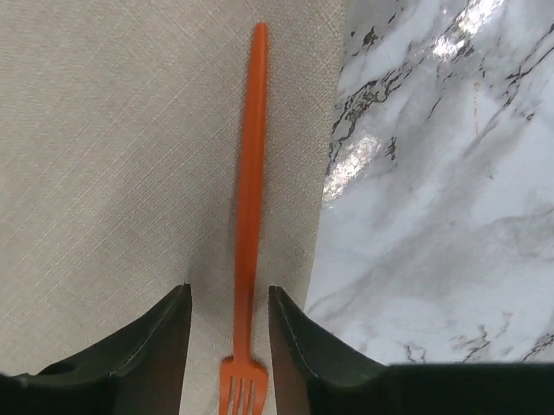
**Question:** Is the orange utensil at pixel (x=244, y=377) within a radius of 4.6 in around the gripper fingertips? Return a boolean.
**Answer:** true

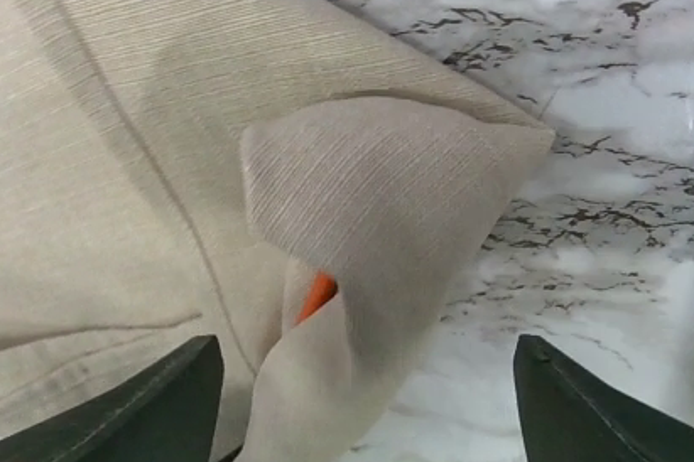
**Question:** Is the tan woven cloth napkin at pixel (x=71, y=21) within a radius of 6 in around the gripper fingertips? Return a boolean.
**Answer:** true

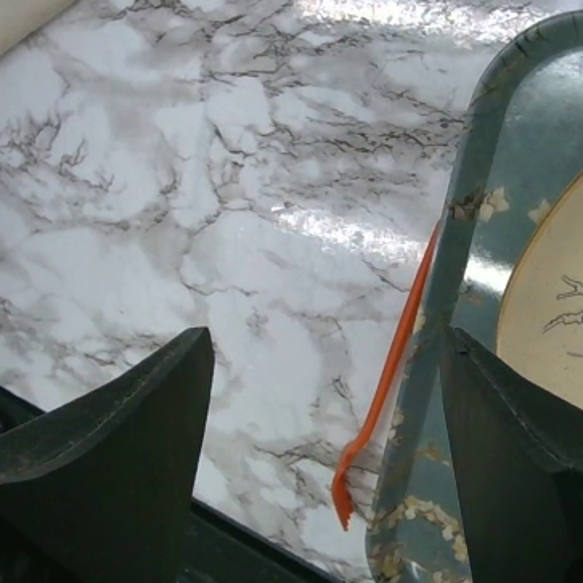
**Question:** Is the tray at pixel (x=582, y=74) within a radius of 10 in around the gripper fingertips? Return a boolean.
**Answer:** true

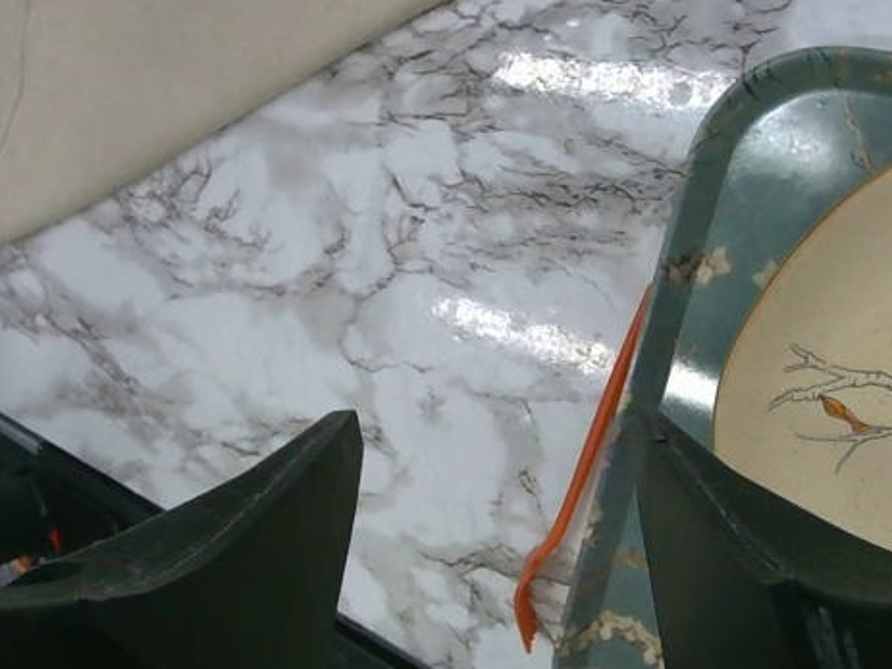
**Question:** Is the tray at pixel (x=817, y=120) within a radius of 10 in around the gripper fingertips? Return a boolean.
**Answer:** true

